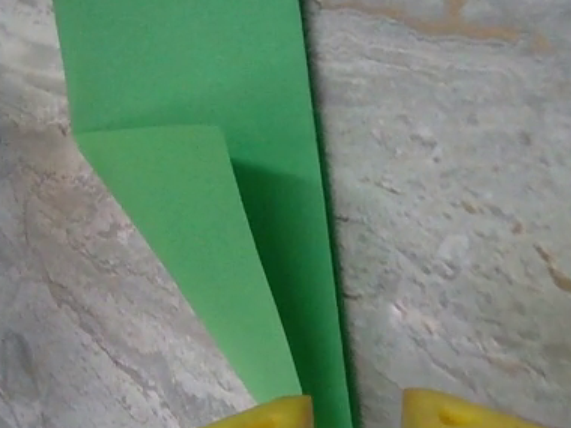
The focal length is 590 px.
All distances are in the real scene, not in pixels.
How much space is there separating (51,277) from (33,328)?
0.030m

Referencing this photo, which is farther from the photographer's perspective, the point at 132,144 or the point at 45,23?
the point at 45,23

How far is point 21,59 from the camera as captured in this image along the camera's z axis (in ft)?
0.660

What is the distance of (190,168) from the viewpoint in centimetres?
15.0

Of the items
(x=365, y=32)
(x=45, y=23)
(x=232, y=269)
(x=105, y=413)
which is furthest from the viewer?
(x=105, y=413)

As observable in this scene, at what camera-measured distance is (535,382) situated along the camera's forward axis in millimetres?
101

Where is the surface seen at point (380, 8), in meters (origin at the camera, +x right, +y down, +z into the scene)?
(0.018, -0.039, 0.108)

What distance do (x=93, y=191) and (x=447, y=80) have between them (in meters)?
0.122

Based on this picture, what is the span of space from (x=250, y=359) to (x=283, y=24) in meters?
0.081

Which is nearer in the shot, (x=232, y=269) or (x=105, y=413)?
(x=232, y=269)

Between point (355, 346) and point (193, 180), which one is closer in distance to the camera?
point (355, 346)

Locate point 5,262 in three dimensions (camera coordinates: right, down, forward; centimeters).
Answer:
(-10.7, 1.8, 23.8)

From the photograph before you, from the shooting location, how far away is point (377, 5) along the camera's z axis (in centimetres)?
10.8

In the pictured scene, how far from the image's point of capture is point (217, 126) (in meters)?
0.141

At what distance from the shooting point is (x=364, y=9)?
110 millimetres

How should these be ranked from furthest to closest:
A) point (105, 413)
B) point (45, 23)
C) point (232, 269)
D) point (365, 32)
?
point (105, 413) → point (45, 23) → point (232, 269) → point (365, 32)

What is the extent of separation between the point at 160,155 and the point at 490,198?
0.298 feet

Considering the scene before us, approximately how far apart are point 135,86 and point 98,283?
0.068 m

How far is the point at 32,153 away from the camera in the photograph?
207mm

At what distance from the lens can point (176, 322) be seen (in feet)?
0.558

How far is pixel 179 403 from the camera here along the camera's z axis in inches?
6.95

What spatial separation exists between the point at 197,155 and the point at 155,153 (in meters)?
0.018

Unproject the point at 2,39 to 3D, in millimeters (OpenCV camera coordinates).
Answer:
(-95, -59, 207)
